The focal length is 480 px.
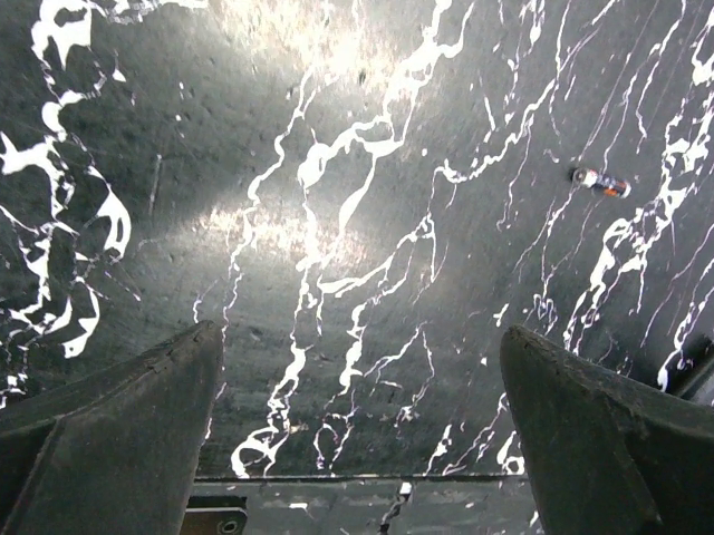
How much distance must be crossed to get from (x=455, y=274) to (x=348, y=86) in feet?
0.406

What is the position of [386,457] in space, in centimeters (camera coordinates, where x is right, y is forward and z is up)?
(2.0, 32.1, -12.7)

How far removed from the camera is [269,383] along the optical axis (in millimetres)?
263

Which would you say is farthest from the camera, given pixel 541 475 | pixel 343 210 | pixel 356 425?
pixel 356 425

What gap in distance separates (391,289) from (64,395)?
193 millimetres

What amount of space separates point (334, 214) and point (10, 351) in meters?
0.154

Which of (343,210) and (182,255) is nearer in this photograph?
(182,255)

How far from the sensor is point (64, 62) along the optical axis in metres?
0.176

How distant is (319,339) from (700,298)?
1.084 feet

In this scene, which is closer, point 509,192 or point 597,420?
point 597,420

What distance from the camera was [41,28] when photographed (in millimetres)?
170

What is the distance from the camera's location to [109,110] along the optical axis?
0.187 metres

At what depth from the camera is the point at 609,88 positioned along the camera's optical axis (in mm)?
271

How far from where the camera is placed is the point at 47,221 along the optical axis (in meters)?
0.193

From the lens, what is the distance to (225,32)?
0.191 metres

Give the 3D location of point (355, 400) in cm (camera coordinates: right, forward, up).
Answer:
(-0.1, 29.1, -8.1)

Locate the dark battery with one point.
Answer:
(600,182)

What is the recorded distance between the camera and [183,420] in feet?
0.395
